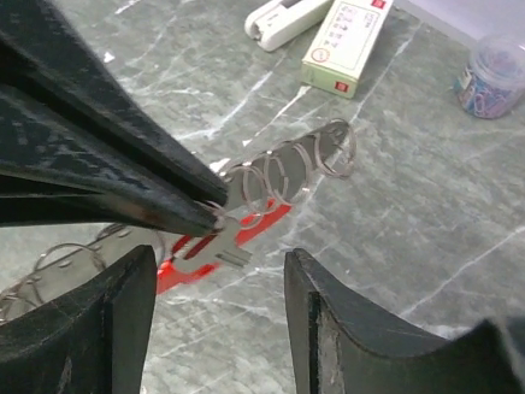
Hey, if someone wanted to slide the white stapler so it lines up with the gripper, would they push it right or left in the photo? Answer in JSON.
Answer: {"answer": "left"}
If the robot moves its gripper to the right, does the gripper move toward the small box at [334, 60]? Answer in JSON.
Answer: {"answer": true}
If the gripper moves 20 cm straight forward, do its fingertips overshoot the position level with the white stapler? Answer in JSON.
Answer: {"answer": false}
